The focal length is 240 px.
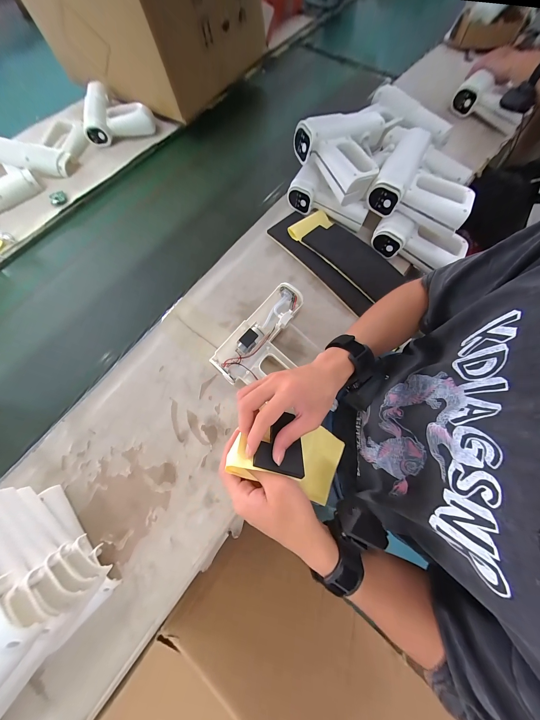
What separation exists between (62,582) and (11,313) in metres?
0.62

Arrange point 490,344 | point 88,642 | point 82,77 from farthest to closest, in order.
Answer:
point 82,77 → point 88,642 → point 490,344

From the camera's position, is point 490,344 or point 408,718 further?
point 408,718

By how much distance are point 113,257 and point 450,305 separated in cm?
67.6

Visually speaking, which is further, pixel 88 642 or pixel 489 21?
pixel 489 21

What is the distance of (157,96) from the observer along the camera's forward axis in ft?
2.02

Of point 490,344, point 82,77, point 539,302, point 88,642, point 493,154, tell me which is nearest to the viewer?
point 539,302

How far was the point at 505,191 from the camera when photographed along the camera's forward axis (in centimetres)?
75.4

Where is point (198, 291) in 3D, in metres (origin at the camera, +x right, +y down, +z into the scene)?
(-0.152, -0.145, 0.505)

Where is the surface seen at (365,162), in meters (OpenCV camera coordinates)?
(0.188, -0.390, 0.470)

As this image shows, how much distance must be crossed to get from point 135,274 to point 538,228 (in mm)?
690

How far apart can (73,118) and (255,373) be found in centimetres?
90.3

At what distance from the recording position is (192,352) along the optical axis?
1.503 ft

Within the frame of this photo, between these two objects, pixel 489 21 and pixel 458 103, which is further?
pixel 489 21

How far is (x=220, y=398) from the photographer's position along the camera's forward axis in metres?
0.44

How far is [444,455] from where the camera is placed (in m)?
0.26

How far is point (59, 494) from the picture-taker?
379 millimetres

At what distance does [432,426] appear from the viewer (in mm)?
271

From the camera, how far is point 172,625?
34.1 cm

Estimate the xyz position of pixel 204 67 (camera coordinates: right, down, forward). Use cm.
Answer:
(-17.0, -76.1, 61.9)

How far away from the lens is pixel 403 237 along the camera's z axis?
479mm

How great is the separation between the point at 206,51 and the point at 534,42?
3.375 feet

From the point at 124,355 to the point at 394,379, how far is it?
51.3 centimetres
